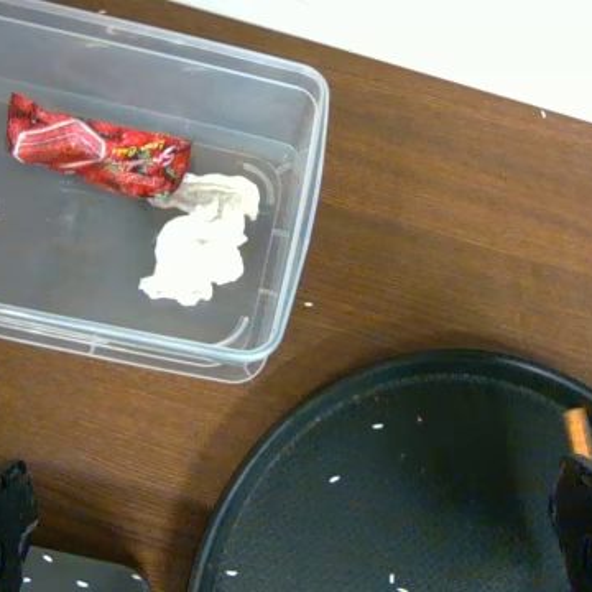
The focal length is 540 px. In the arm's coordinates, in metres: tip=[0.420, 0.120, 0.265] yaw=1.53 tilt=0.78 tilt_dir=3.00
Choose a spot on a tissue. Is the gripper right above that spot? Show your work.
Tissue: pixel (201, 247)
Where the gripper would land: (253, 475)
Offset right in the image ≈ -0.041 m
Offset up in the image ≈ 0.147 m
Image right, in the arm's axes = (cos(yaw), sin(yaw)) = (cos(1.53), sin(1.53)) = (0.041, 0.999)
Image up, in the arm's axes = (-sin(yaw), cos(yaw)) = (-0.999, 0.041)
Move = offset right * image right + offset up * image up = -0.041 * (0.041, 0.999) + 0.147 * (-0.999, 0.041) = (-0.149, -0.035) m
New position = tip + move = (0.420, 0.120) + (-0.149, -0.035) = (0.271, 0.085) m
Length of the move = sqrt((-0.149)^2 + (-0.035)^2) = 0.153 m
Lined up (within 0.02 m)? 0.153 >= 0.02, so no
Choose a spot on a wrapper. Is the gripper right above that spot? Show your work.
Wrapper: pixel (91, 147)
Where the gripper would land: (253, 475)
Offset right in the image ≈ -0.125 m
Offset up in the image ≈ 0.222 m
Image right, in the arm's axes = (cos(yaw), sin(yaw)) = (cos(1.53), sin(1.53)) = (0.041, 0.999)
Image up, in the arm's axes = (-sin(yaw), cos(yaw)) = (-0.999, 0.041)
Move = offset right * image right + offset up * image up = -0.125 * (0.041, 0.999) + 0.222 * (-0.999, 0.041) = (-0.227, -0.116) m
New position = tip + move = (0.420, 0.120) + (-0.227, -0.116) = (0.193, 0.004) m
Length of the move = sqrt((-0.227)^2 + (-0.116)^2) = 0.255 m
Lined up (within 0.02 m)? 0.255 >= 0.02, so no
